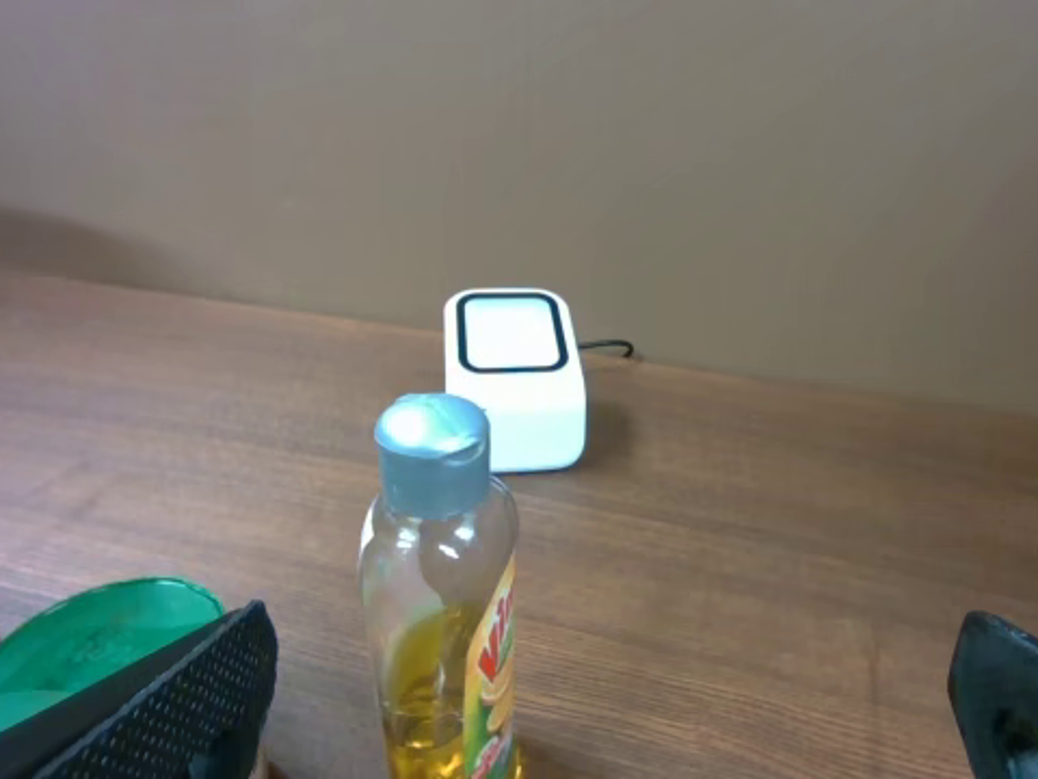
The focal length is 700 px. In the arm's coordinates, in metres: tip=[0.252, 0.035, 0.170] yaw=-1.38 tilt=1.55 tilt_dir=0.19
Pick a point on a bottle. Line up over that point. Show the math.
Bottle: pixel (444, 522)
Spot straight below the gripper: below the image
Offset right in the image: about -0.044 m
Offset up in the image: about 0.089 m
Image right, in the arm's axes = (cos(yaw), sin(yaw)) = (cos(-1.38), sin(-1.38)) = (0.190, -0.982)
Image up, in the arm's axes = (-sin(yaw), cos(yaw)) = (0.982, 0.190)
Move = offset right * image right + offset up * image up = -0.044 * (0.190, -0.982) + 0.089 * (0.982, 0.190) = (0.079, 0.060) m
New position = tip + move = (0.252, 0.035) + (0.079, 0.060) = (0.331, 0.095) m
Distance to move = sqrt(0.079^2 + 0.060^2) = 0.099 m
Already lined up (within 0.02 m)? 0.099 >= 0.02, so no
